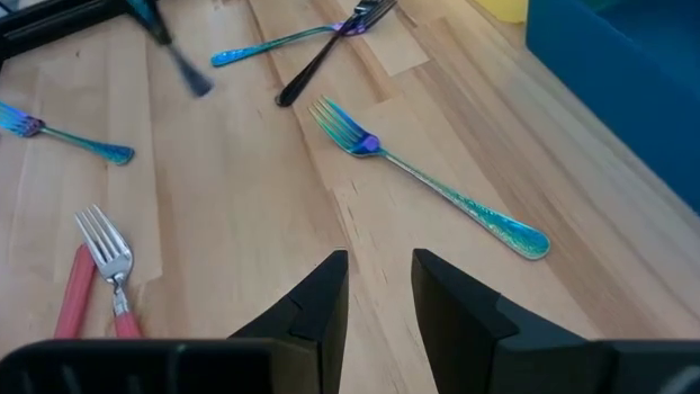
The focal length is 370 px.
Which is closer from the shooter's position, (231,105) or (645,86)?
(645,86)

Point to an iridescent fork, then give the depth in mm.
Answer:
(430, 184), 267 mm

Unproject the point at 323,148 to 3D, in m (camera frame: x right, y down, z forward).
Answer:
(-0.022, -0.041, 0.306)

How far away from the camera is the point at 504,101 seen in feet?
0.976

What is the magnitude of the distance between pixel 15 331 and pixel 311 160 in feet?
0.835

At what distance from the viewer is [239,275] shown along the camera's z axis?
10.21 inches

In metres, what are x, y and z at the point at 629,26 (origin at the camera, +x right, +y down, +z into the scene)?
(0.241, -0.147, 0.314)

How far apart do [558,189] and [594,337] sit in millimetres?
97

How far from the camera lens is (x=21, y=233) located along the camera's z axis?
0.318 m

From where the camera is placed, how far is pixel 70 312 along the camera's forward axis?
261mm

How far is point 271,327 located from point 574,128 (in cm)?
28.8

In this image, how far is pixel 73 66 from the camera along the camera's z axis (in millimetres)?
445

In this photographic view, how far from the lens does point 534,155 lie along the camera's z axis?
26.7 cm

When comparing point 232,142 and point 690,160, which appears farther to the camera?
point 232,142

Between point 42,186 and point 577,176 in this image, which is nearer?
point 577,176

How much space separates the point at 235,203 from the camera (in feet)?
0.960

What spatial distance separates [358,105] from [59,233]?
11.07 inches

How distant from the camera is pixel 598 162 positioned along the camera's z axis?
0.255 m
